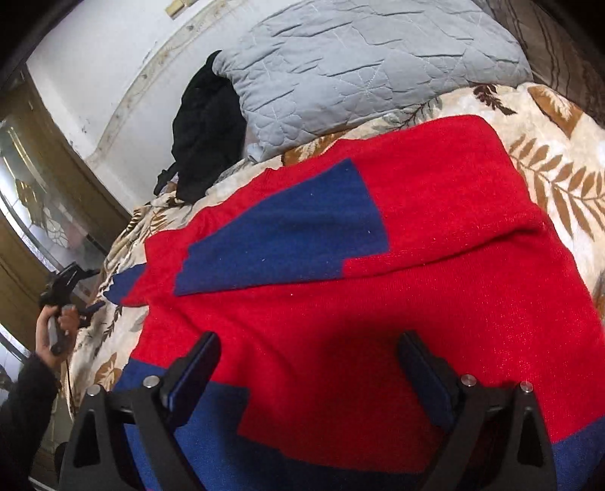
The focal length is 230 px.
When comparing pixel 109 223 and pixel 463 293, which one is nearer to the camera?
pixel 463 293

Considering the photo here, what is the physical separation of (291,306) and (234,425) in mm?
89

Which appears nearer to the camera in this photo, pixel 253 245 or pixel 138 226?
pixel 253 245

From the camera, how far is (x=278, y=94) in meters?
0.292

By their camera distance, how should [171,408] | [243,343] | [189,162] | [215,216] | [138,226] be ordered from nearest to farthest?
[171,408] → [243,343] → [215,216] → [189,162] → [138,226]

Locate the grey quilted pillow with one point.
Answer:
(359, 68)

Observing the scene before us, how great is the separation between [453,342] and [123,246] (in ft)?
3.111

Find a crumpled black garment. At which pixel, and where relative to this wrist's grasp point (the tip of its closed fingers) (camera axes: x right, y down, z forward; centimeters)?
(208, 132), offset (-23.6, -35.5, 32.5)

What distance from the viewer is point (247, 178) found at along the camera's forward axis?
380mm

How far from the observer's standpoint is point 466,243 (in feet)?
0.370

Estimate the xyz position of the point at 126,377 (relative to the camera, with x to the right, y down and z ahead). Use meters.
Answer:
(-0.216, 0.135, 0.192)

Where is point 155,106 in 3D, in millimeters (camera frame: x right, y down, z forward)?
(-663, -702, 678)

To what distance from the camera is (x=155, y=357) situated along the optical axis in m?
0.193

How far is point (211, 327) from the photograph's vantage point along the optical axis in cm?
18.0

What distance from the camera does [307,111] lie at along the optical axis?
28.7 cm

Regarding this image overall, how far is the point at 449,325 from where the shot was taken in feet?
0.314

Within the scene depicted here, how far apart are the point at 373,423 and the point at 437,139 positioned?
216 millimetres

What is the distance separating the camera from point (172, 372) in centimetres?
7.5

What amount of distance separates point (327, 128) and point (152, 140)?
3.330ft
